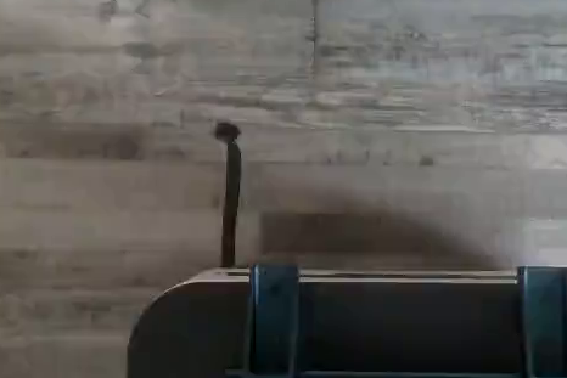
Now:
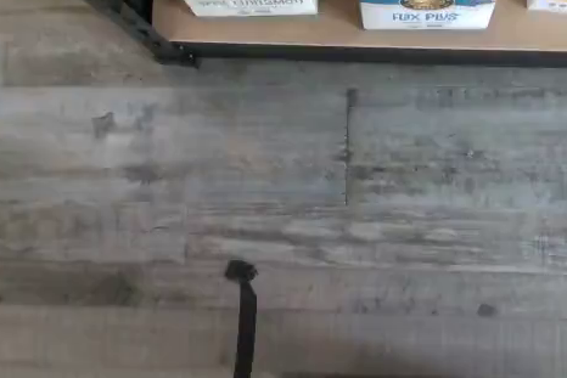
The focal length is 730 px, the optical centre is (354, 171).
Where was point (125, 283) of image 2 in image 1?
[131, 141]
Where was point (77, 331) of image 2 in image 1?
[91, 180]
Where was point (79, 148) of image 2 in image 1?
[88, 29]
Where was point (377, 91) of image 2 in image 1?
out of view
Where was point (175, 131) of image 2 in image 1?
[170, 15]
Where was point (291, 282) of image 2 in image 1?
[269, 140]
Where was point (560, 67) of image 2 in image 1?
out of view
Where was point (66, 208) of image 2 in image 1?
[78, 79]
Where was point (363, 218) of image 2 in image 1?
[328, 88]
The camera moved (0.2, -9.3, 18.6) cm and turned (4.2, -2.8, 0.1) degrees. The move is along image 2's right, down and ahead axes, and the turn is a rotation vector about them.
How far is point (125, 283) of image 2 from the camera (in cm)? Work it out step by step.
In image 1: (131, 141)
Lens distortion: small
Without the rotation = (131, 141) rotated by (-4.2, 2.8, -0.1) degrees = (170, 195)
Disparity in y = 195 - 283 = -88 px
Pixels from centre = 195 - 171 = 24 px
Depth = (focal length * move down - pixels from centre * move ahead) / disparity = (730 * (-9.3) - 24 * 18.6) / (-88) = (-6789 - 446.4) / (-88) = -7235.4 / (-88) = 82.2 cm
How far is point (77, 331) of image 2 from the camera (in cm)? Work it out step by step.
In image 1: (91, 180)
Lens distortion: small
Without the rotation = (91, 180) rotated by (-4.2, 2.8, -0.1) degrees = (130, 234)
Disparity in y = 234 - 331 = -97 px
Pixels from centre = 234 - 171 = 63 px
Depth = (focal length * move down - pixels from centre * move ahead) / disparity = (730 * (-9.3) - 63 * 18.6) / (-97) = (-6789 - 1171.8) / (-97) = -7960.8 / (-97) = 82.1 cm
